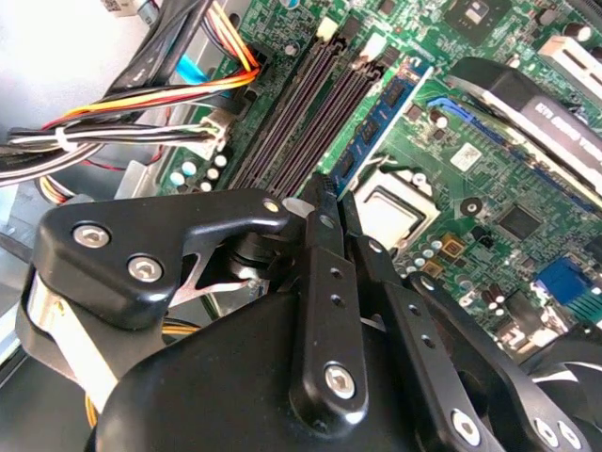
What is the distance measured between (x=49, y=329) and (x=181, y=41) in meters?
0.105

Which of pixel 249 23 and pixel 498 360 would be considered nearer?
pixel 498 360

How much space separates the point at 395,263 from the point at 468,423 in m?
0.163

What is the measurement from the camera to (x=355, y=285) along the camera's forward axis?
95mm

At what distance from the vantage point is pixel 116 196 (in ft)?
0.741

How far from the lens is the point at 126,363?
0.216 ft

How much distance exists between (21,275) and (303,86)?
15.4cm

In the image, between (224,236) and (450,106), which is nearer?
(224,236)

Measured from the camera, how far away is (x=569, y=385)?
0.598ft

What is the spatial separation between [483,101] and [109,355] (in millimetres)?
134

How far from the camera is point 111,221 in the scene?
7.9 cm

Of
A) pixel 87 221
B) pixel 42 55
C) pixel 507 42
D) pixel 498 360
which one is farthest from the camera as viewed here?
pixel 42 55

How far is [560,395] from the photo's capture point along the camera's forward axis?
0.183 meters

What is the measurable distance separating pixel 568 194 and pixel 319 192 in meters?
0.148

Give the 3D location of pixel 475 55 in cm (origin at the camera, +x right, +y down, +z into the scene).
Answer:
(8.3, -7.9, 17.4)

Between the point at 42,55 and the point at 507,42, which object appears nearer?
the point at 507,42

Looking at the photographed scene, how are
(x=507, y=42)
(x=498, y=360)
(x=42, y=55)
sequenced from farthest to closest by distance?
(x=42, y=55) > (x=507, y=42) > (x=498, y=360)

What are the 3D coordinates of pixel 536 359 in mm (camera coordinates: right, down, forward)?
(126, 72, 196)

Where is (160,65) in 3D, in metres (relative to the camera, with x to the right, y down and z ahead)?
(-0.052, -0.059, 0.139)

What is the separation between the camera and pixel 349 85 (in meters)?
0.178

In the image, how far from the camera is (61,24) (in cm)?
19.4

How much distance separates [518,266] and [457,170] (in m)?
0.079

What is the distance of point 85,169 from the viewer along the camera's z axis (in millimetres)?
227
